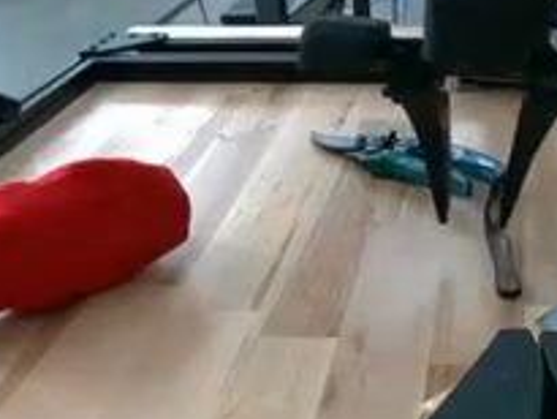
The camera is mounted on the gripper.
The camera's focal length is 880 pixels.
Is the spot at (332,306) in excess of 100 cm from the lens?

Nope

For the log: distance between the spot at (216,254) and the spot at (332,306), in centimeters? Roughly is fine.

Roughly 9 cm

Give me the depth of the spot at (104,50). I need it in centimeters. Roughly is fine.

Roughly 83 cm

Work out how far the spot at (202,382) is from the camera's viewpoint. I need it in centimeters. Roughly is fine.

Roughly 40 cm

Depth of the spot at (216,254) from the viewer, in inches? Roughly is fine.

Roughly 20 in

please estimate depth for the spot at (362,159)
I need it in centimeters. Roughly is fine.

Roughly 60 cm

